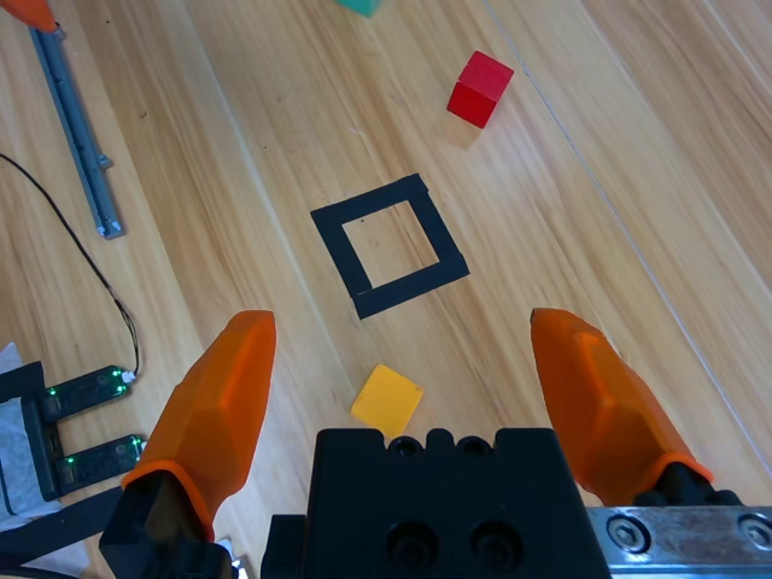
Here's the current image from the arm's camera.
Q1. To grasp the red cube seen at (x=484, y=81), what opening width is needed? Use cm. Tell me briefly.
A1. Approximately 3.9 cm.

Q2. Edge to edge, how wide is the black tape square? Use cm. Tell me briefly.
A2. 10.1 cm or so.

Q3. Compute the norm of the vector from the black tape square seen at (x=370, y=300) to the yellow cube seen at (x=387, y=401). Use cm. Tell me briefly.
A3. I get 9.1 cm.

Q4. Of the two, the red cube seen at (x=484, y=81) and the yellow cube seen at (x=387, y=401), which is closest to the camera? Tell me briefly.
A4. The closer one is the yellow cube.

